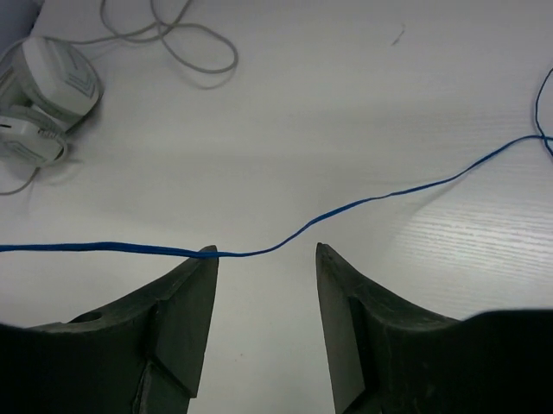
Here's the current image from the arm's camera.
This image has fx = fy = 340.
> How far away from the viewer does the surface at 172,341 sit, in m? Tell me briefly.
From where the picture was taken, the surface at 172,341 is about 0.086 metres away.
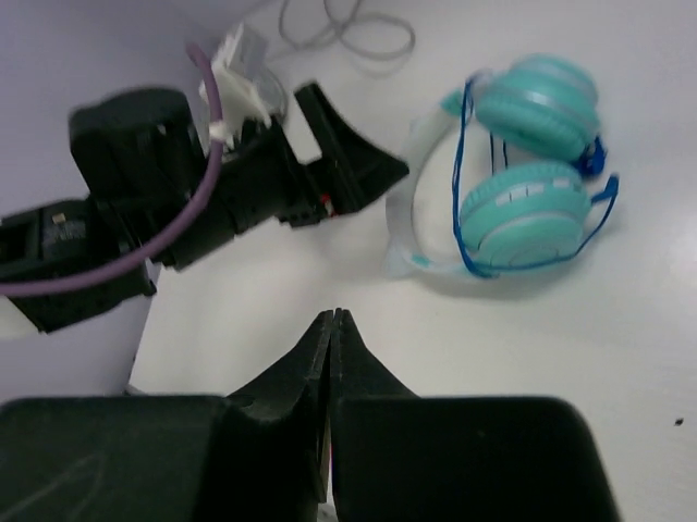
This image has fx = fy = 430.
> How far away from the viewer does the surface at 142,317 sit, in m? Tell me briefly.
From where the picture was taken, the surface at 142,317 is about 0.796 metres away.
